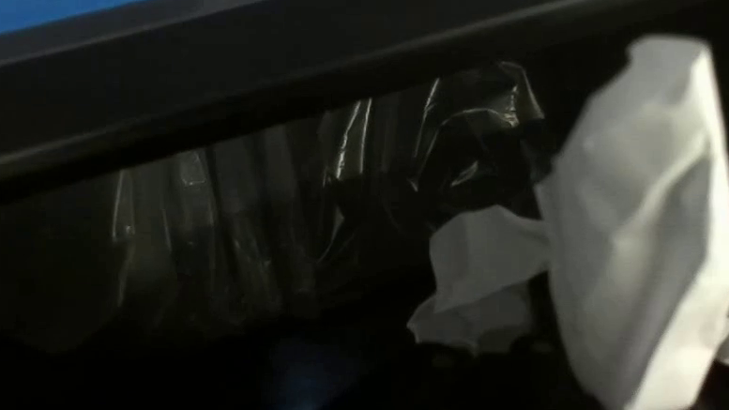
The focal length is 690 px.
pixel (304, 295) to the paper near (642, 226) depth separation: 422 millimetres
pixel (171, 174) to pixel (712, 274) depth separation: 374 millimetres
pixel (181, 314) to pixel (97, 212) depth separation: 107 millimetres
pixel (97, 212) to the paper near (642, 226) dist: 311 millimetres
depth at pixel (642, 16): 151 millimetres
